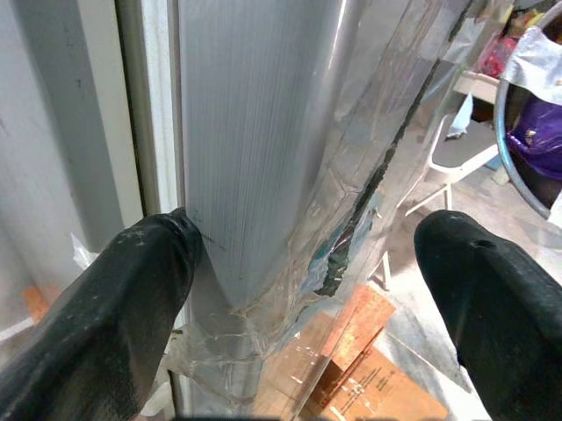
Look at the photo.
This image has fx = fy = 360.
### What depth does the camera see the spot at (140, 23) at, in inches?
3.4

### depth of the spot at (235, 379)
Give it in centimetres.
12.4

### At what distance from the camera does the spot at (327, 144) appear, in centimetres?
7.4

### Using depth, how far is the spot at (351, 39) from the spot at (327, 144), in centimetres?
2.0

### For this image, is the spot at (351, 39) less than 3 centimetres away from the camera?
no

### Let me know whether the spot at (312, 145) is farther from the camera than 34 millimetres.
yes

